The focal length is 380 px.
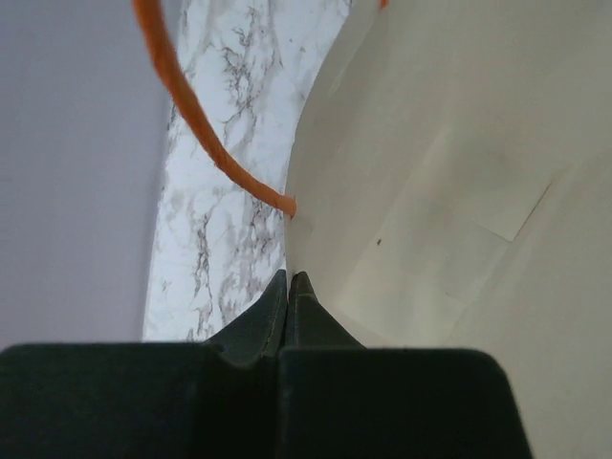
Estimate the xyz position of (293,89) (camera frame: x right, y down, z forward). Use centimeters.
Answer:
(-1.8, -16.6, 42.9)

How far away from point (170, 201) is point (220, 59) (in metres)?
0.191

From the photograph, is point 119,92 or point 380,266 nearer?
point 380,266

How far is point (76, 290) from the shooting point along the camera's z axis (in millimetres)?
409

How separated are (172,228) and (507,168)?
387 mm

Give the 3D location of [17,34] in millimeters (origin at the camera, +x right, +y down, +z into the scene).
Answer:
(-257, -176, 328)

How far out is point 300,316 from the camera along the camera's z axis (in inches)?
3.82

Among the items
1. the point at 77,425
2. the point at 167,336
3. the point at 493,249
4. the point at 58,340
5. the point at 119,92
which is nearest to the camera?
the point at 77,425

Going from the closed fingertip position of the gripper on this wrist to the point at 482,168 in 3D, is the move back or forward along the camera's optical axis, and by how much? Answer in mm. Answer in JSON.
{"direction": "forward", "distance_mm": 165}

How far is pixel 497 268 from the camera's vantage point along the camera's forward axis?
1.053 feet

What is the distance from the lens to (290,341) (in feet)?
0.274

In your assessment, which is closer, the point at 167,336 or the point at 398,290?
the point at 398,290

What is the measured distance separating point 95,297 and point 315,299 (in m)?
0.409

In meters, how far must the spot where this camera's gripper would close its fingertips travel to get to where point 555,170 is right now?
0.267

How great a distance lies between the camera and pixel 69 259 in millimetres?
397

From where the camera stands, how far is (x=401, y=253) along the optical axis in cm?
32.9

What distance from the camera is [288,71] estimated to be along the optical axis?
1.421 feet

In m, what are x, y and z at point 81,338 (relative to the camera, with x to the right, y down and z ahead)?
(-0.258, 0.118, 0.421)

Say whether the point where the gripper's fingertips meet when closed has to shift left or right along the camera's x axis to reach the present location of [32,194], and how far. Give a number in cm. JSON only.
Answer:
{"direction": "left", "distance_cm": 25.8}

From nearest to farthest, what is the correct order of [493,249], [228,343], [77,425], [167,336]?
[77,425], [228,343], [493,249], [167,336]

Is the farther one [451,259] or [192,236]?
[192,236]

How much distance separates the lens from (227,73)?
46.4cm

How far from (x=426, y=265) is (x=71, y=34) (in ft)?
1.355

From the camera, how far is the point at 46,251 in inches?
14.64

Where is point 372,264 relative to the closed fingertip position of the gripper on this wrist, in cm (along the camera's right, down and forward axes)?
(6.2, 0.8, 17.7)

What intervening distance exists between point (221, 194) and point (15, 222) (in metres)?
0.205

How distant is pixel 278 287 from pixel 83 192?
37.1cm
